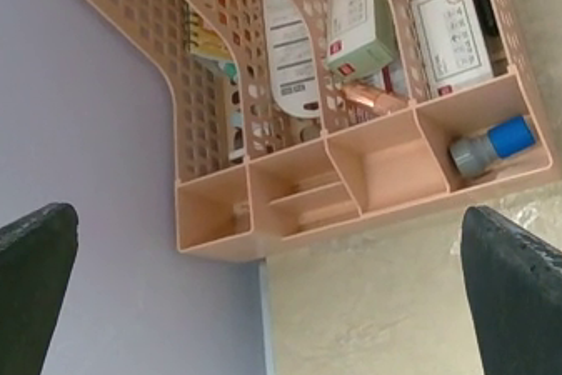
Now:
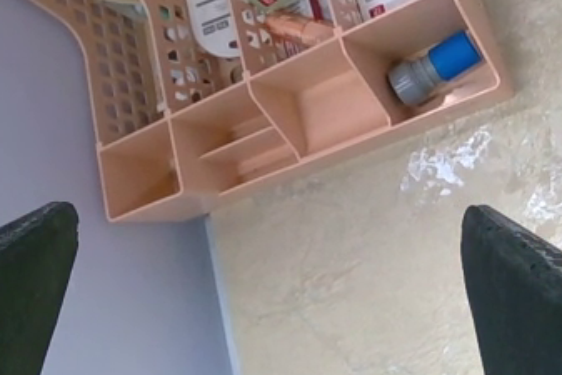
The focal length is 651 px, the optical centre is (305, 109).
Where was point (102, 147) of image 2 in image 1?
[180, 184]
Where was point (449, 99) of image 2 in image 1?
[502, 175]
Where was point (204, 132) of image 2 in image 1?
[274, 181]
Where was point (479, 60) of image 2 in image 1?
[533, 143]
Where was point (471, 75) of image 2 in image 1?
[524, 156]
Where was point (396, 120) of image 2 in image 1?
[453, 189]
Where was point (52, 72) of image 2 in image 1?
[145, 111]
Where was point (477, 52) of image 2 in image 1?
[533, 136]
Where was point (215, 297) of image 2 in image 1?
[262, 337]
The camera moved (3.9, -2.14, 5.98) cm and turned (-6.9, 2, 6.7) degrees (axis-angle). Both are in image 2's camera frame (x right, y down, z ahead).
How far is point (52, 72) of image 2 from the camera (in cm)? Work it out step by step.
Same point in image 1: (145, 111)
Lens distortion: small
Without the rotation = (145, 111) rotated by (6.9, -2, -6.7) degrees = (117, 52)
Disparity in x = 117 - 52 = 65 px
Pixels from centre = 117 - 305 = -188 px
Depth = (focal length * move right - pixels from centre * move ahead) / disparity = (651 * 3.9 - (-188) * 5.98) / 65 = (2538.9 - (-1124.24)) / 65 = 3663.14 / 65 = 56.4 cm
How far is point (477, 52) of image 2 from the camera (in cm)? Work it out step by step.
Same point in image 1: (533, 136)
Lens distortion: small
Without the rotation = (533, 136) rotated by (6.9, -2, -6.7) degrees = (506, 32)
Disparity in x = 506 - 477 = 29 px
Pixels from centre = 506 - 305 = 201 px
Depth = (focal length * move right - pixels from centre * move ahead) / disparity = (651 * 3.9 - 201 * 5.98) / 29 = (2538.9 - 1201.98) / 29 = 1336.92 / 29 = 46.1 cm
